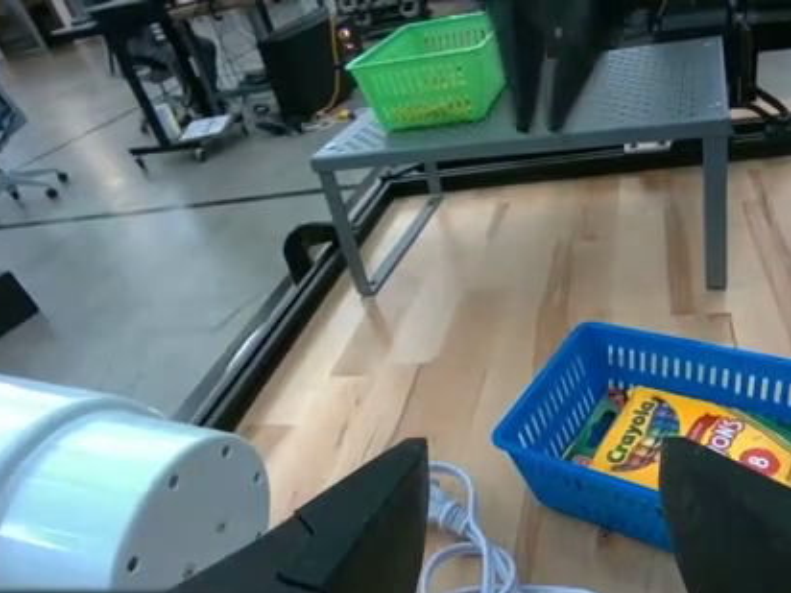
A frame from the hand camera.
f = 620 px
Q: Is 40cm more than the distance from the fingertips to the blue basket seen at x=611, y=355?
A: yes
